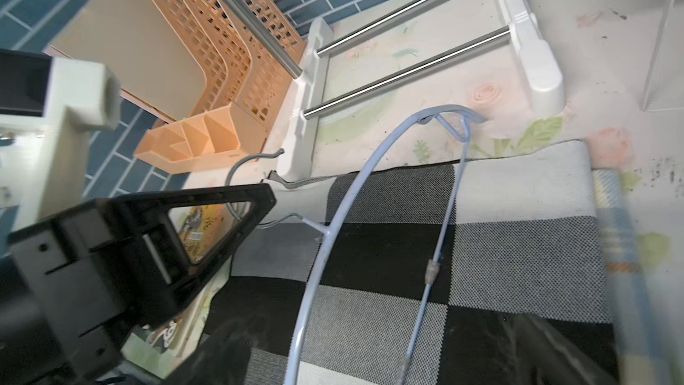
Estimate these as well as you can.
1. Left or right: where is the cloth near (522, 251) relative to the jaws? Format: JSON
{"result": "right"}
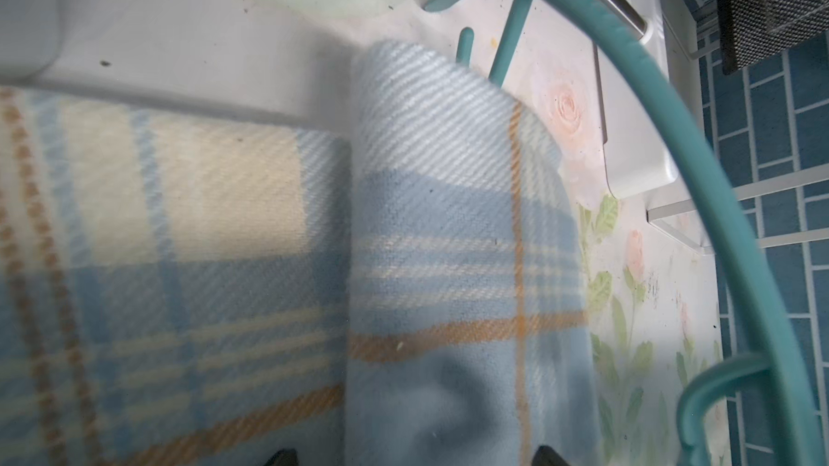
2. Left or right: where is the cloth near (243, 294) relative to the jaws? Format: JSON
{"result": "left"}
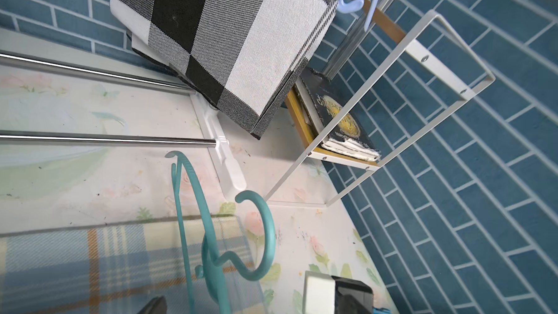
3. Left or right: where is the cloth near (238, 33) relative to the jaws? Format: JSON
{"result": "left"}
